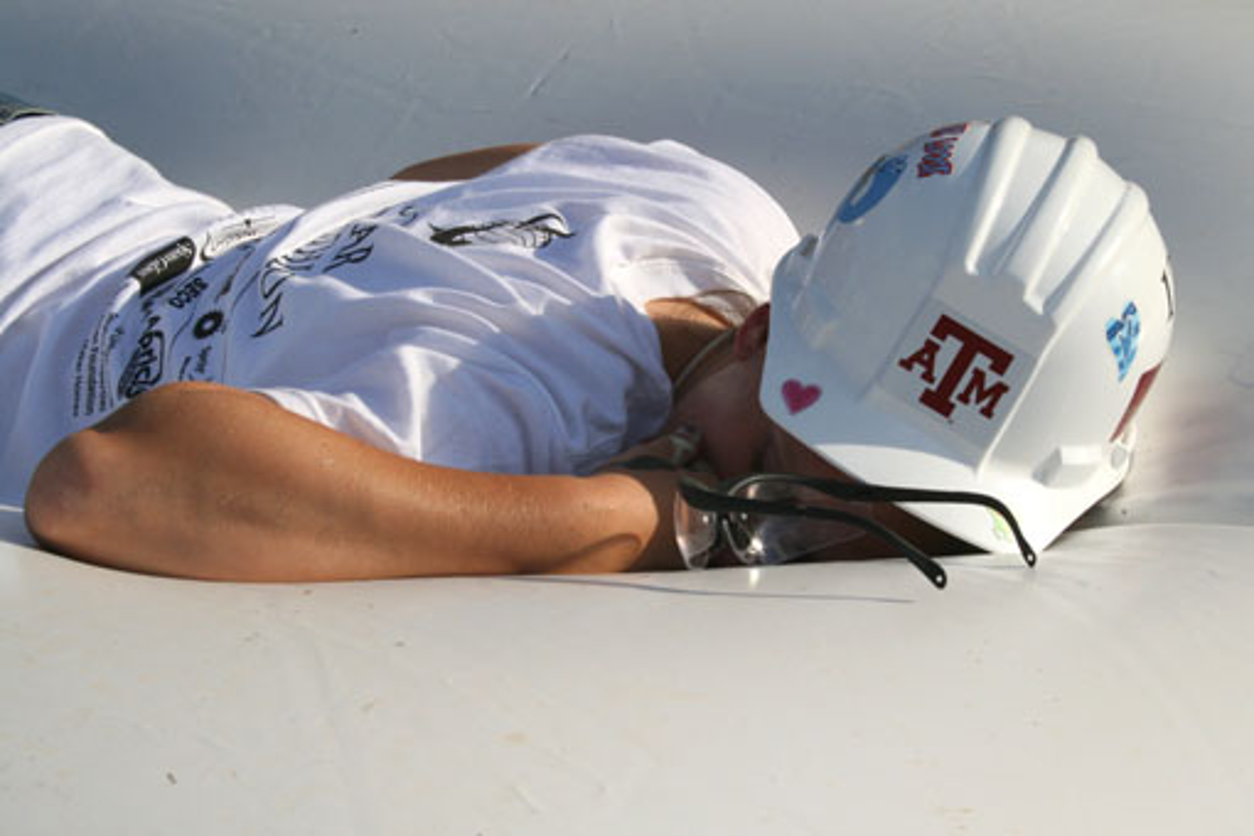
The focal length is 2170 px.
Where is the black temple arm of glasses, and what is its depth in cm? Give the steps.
Pixel: (901, 497)
Opposite edges: (738, 480), (1016, 522)
Apparent size = sqrt((1016 - 738)^2 + (522 - 480)^2) = 281 px
Physical size: about 13.5 cm
Depth = focal length * physical size / apparent size = 2170 * 13.5 / 281 = 104.3 cm
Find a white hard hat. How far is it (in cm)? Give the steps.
Pixel: (977, 325)
Opposite edges: (864, 478), (1100, 163)
Apparent size = sqrt((1100 - 864)^2 + (478 - 163)^2) = 394 px
Physical size: about 19.2 cm
Depth = focal length * physical size / apparent size = 2170 * 19.2 / 394 = 105.7 cm
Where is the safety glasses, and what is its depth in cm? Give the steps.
Pixel: (802, 520)
Opposite edges: (674, 517), (1016, 522)
Apparent size = sqrt((1016 - 674)^2 + (522 - 517)^2) = 342 px
Physical size: about 16.8 cm
Depth = focal length * physical size / apparent size = 2170 * 16.8 / 342 = 106.6 cm
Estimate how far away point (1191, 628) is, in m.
0.961
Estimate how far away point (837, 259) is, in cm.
109.5
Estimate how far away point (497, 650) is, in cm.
91.6
